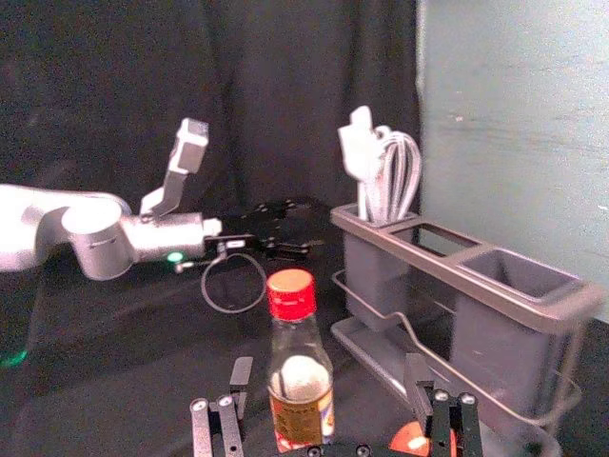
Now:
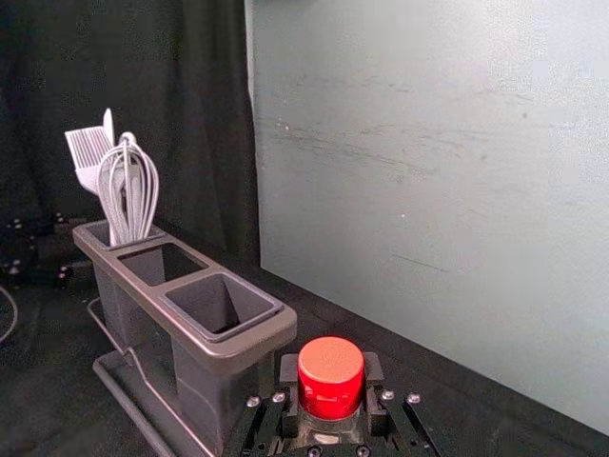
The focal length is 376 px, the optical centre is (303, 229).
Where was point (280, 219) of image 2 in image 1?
[444, 212]
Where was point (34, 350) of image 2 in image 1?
hidden
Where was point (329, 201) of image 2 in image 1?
[506, 193]
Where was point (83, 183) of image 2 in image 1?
[349, 170]
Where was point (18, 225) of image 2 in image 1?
[264, 208]
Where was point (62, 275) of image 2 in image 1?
[304, 251]
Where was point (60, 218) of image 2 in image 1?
[290, 204]
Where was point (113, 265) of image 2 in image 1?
[392, 239]
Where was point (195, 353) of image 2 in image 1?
[516, 315]
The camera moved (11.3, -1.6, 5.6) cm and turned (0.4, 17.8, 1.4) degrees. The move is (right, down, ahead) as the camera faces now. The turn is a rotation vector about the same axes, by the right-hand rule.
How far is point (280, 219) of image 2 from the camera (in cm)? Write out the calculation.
Same point in image 1: (444, 212)
Lens distortion: small
Without the rotation = (444, 212) rotated by (-0.4, -17.8, -1.4) degrees = (321, 214)
Disparity in x = 321 - 280 = 41 px
Pixels from centre = 321 - 303 = 18 px
Depth = (focal length * move right - pixels from centre * move ahead) / disparity = (376 * 11.3 - 18 * 5.6) / 41 = (4248.8 - 100.8) / 41 = 4148 / 41 = 101.2 cm
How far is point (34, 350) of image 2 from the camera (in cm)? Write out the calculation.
Same point in image 1: hidden, so can't triangulate
Depth by eye: about 41.4 cm
